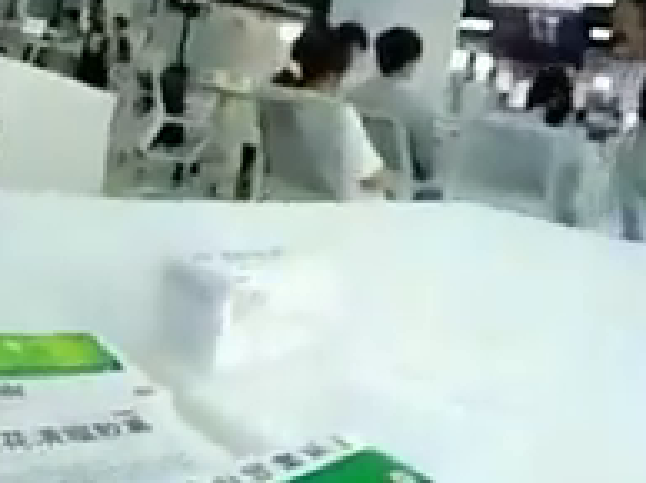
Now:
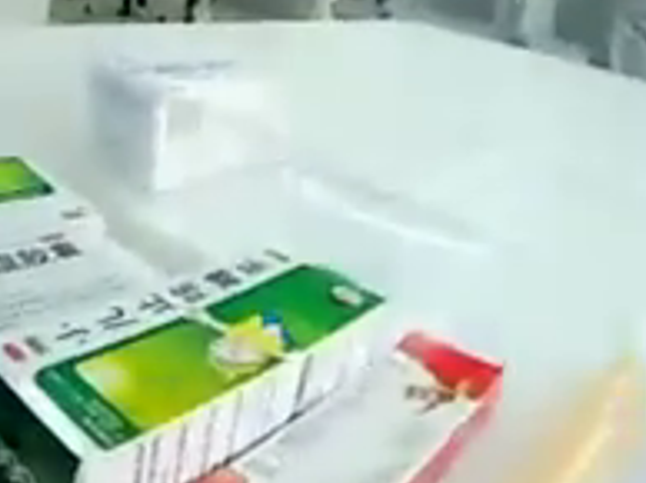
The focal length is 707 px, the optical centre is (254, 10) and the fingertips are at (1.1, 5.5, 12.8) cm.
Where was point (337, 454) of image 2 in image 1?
out of view
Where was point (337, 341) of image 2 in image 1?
out of view
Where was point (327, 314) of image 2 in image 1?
out of view
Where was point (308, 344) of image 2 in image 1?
out of view
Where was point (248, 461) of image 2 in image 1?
out of view
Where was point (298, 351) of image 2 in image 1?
out of view
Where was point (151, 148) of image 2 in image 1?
[215, 333]
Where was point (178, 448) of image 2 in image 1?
out of view
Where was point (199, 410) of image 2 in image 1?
out of view
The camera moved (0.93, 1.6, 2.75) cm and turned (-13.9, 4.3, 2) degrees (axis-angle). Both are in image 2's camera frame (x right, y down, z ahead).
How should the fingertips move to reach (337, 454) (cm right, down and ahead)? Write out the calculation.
Same point in image 1: out of view, so can't triangulate
Estimated depth ~ 17.1 cm
Right of the camera ~ 2.4 cm
Down from the camera ~ 12.6 cm
Offset = (right, down, depth) - fingertips = (2.4, 12.6, 17.1) - (1.1, 5.5, 12.8) = (1.3, 7.1, 4.3) cm
If I closed now, would that point be between the fingertips? no
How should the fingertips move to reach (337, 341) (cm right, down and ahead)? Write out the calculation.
Same point in image 1: out of view, so can't triangulate
Estimated depth ~ 19.3 cm
Right of the camera ~ 2.5 cm
Down from the camera ~ 9.9 cm
Offset = (right, down, depth) - fingertips = (2.5, 9.9, 19.3) - (1.1, 5.5, 12.8) = (1.4, 4.4, 6.5) cm
If I closed now, would that point be between the fingertips? no
